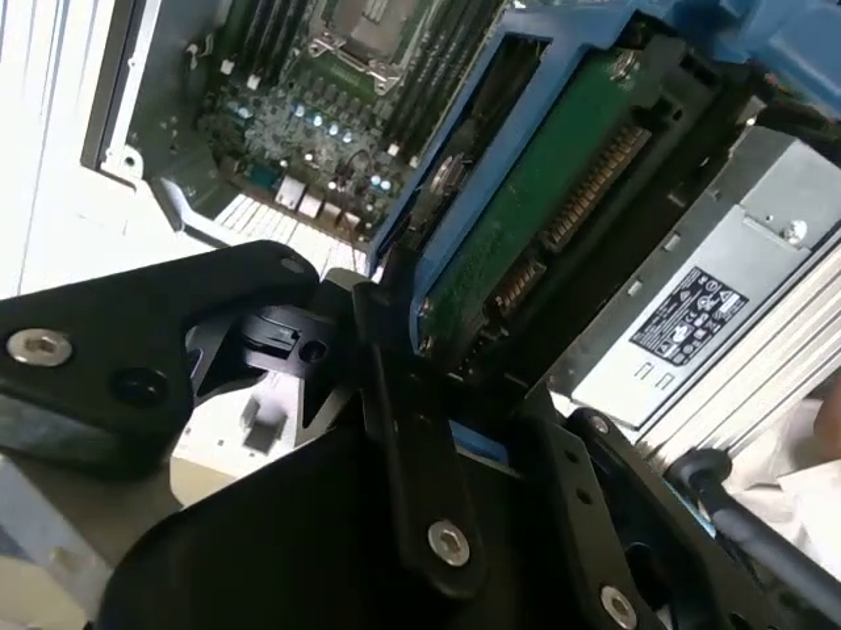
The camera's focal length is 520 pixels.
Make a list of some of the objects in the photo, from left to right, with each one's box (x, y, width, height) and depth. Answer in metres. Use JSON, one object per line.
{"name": "green circuit board", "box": [197, 0, 308, 244], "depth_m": 0.420}
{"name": "green circuit board", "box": [420, 51, 225, 297], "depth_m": 0.094}

